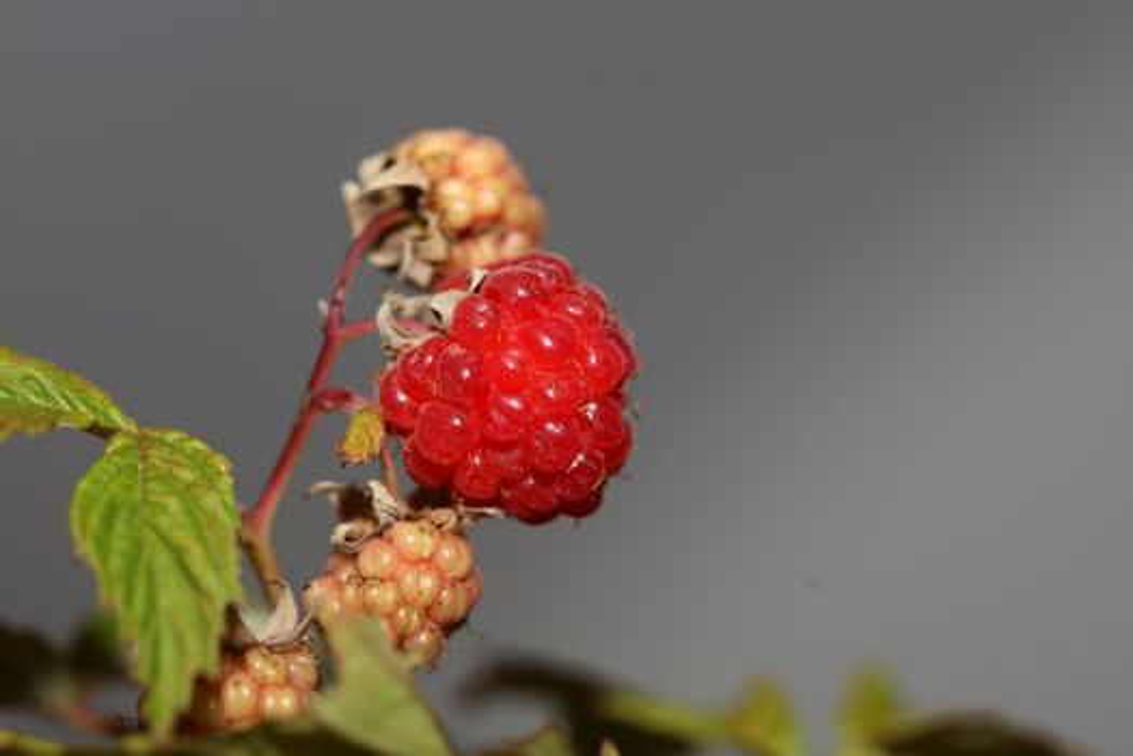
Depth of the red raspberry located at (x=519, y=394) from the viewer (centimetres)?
17.1 cm

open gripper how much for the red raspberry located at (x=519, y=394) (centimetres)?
1.7 cm

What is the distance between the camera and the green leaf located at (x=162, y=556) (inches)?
6.2 in

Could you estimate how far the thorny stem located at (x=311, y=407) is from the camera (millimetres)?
174 mm

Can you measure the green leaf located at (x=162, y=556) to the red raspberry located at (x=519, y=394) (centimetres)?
2.8 cm

